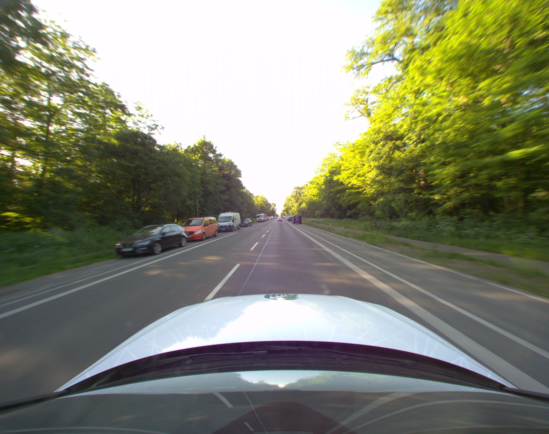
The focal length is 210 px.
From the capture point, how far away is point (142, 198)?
1936cm

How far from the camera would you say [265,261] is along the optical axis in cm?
716

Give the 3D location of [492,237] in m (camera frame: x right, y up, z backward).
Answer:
(10.25, -1.03, -9.83)

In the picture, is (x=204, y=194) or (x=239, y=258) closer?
(x=239, y=258)

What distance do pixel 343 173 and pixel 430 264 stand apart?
73.1 feet

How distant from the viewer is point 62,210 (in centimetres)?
1500

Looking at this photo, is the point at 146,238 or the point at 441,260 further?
the point at 146,238

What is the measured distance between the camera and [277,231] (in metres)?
22.6

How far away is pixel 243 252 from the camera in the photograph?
8985mm

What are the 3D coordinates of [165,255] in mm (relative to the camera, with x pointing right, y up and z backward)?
(-5171, -1823, -9446)

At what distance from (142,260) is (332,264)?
7622 millimetres

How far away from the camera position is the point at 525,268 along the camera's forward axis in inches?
207

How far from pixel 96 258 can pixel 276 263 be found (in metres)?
8.38

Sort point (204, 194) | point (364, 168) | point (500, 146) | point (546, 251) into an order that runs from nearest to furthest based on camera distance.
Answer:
1. point (546, 251)
2. point (500, 146)
3. point (364, 168)
4. point (204, 194)

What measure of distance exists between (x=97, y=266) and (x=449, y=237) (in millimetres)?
16419

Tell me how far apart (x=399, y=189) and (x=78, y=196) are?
2468 cm

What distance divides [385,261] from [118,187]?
65.6 ft

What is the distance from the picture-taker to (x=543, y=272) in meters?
5.62

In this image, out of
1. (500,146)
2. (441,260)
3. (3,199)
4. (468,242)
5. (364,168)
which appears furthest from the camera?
(364,168)

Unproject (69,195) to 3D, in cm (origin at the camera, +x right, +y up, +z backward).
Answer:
(-1480, 140, -1454)

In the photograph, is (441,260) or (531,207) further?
(531,207)

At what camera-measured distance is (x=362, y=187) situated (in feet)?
90.2

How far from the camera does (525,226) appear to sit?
960 centimetres
